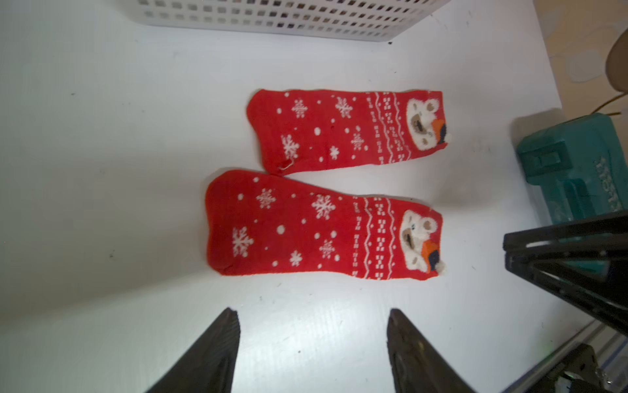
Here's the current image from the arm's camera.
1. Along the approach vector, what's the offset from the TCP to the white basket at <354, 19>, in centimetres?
20.4 centimetres
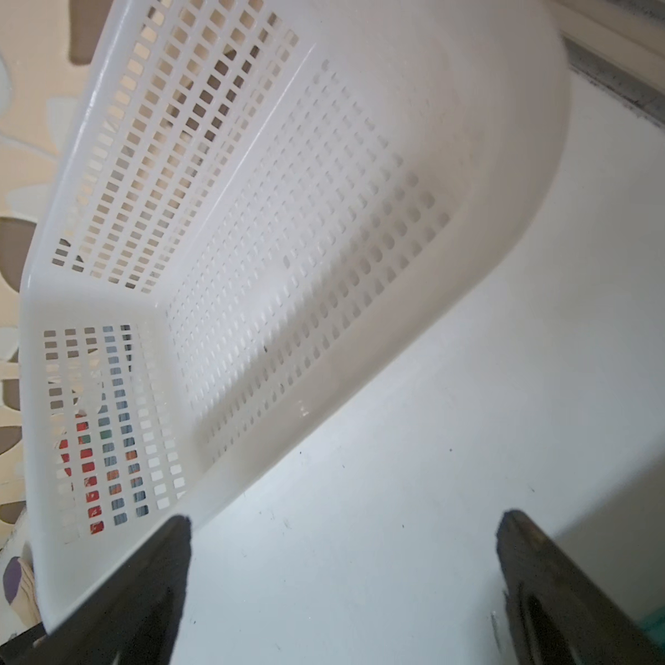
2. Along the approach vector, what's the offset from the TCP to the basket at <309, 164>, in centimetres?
20.4 centimetres
